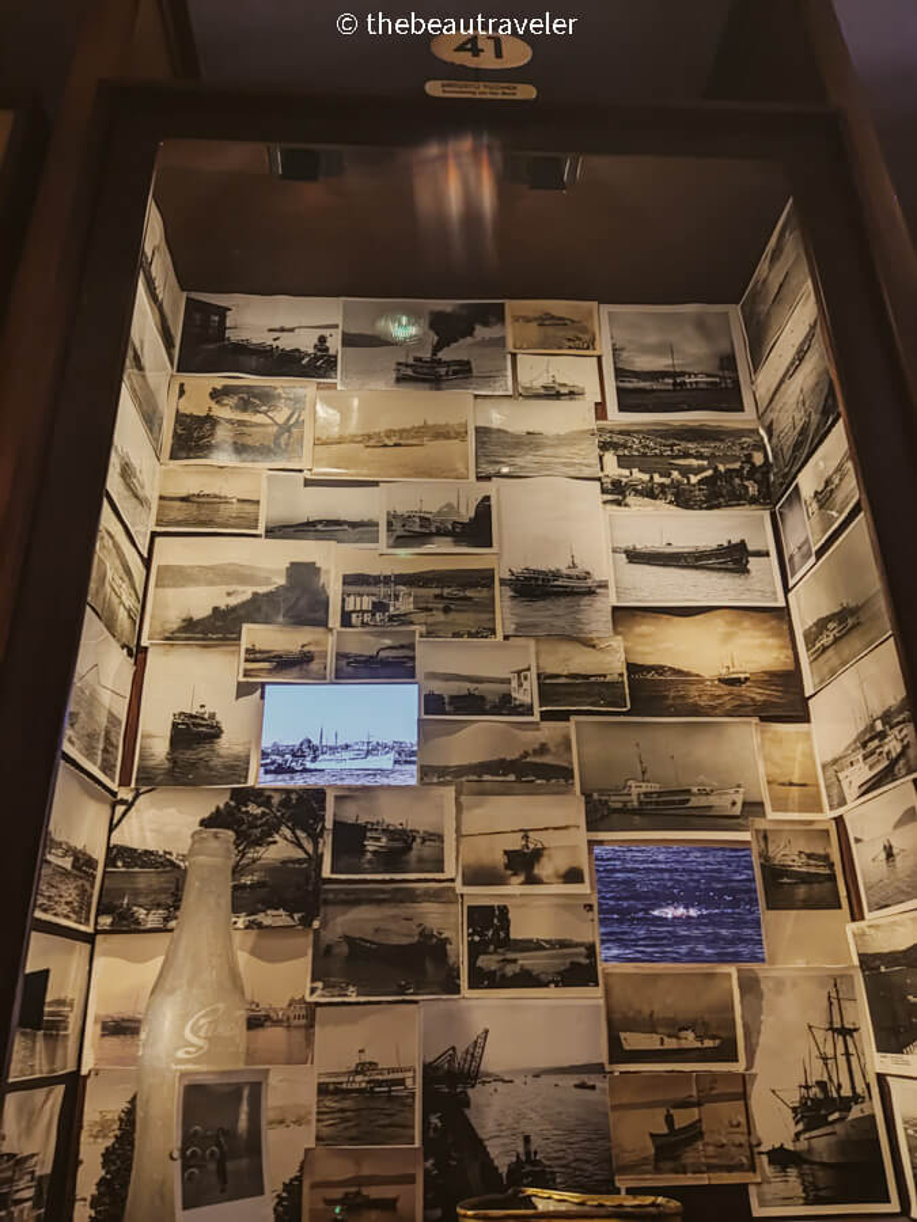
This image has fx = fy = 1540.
[request] What's nearer the camera in this picture, the spot at (276, 466) or the photograph of harbor at (815, 1107)?
[reply] photograph of harbor at (815, 1107)
[request] Judging by depth only, is the spot at (516, 881) nearer to the viewer than the sepia toned photograph at (424, 346)?
[reply] Yes
[request] Judge whether the black and white photograph at (667, 775) lies more than 1700 mm away from the camera.
[reply] No
[request] Which one is farther, camera-wise: the spot at (68, 300) or the spot at (736, 804)?
[reply] spot at (736, 804)
[request] Measure the straight-line distance from the sepia toned photograph at (424, 346) to the photograph of harbor at (815, 1107). (Unit: millimeters)
[reply] 610
[request] What's the as-the-crow-flies distance from the black and white photograph at (667, 775) to the spot at (736, 804) (millimeters)?
[reply] 51
